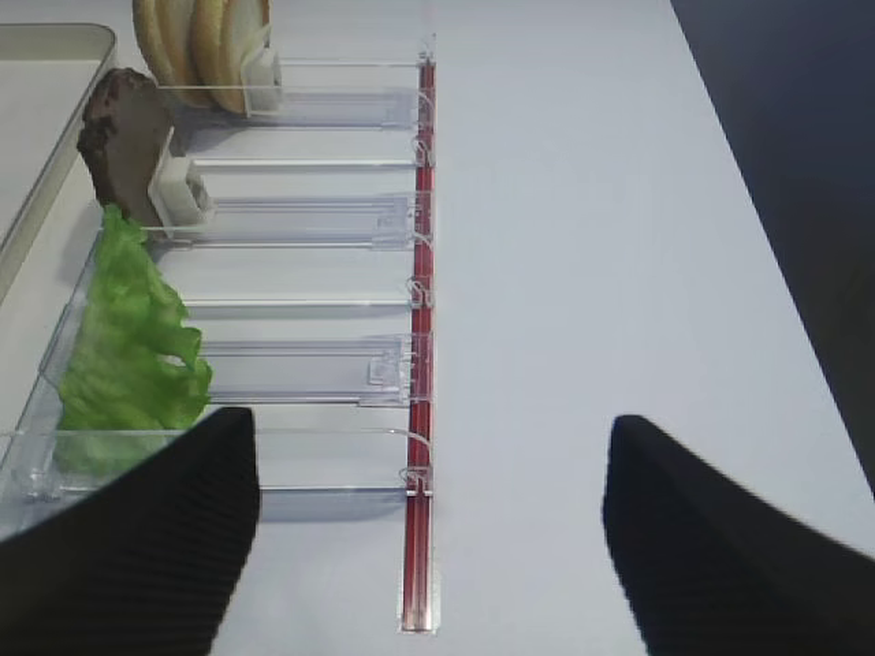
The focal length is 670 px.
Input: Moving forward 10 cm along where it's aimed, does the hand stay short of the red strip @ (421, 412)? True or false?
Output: true
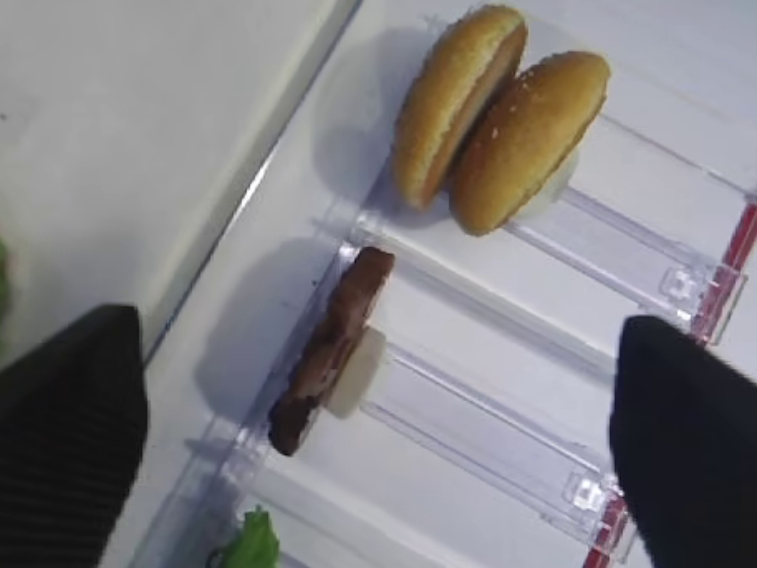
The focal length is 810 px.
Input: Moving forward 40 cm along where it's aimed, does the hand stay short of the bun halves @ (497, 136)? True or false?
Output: false
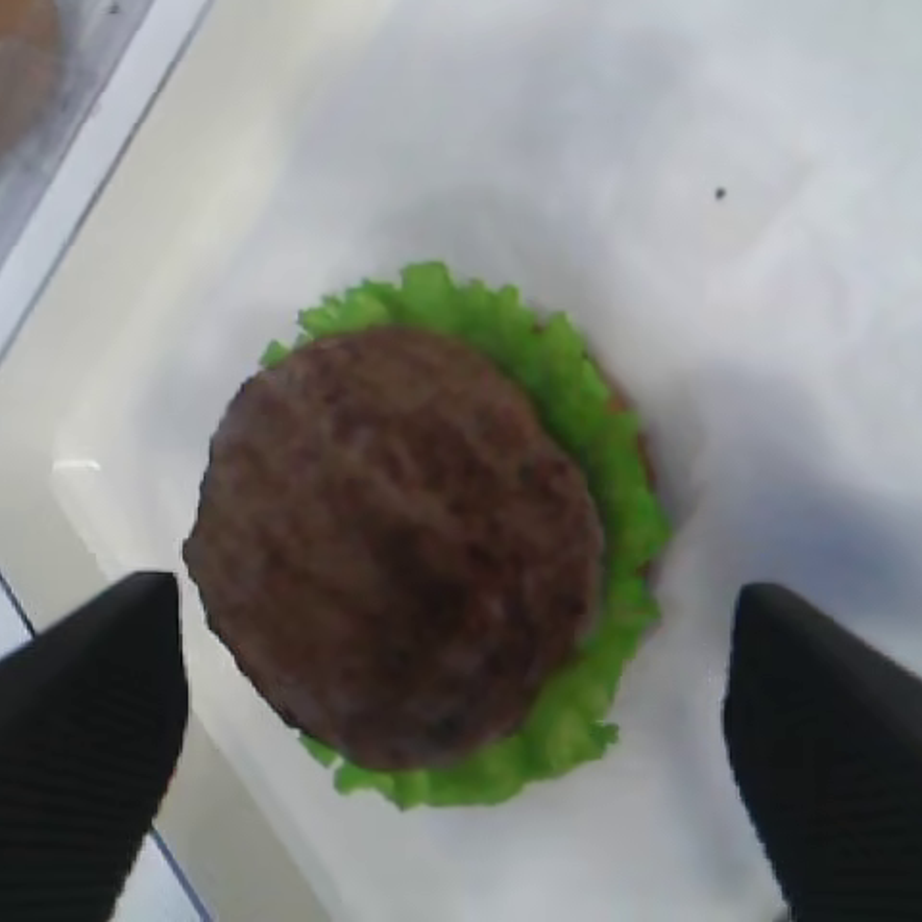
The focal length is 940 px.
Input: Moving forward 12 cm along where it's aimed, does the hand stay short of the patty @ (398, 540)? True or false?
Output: false
